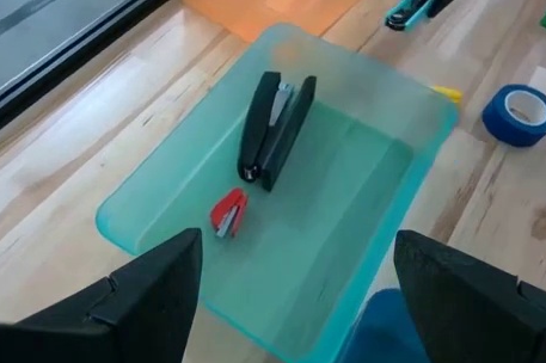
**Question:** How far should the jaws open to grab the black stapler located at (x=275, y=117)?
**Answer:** I'd estimate 50 mm.

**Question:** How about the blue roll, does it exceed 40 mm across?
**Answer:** Yes

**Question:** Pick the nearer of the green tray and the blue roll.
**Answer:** The green tray is the nearer one.

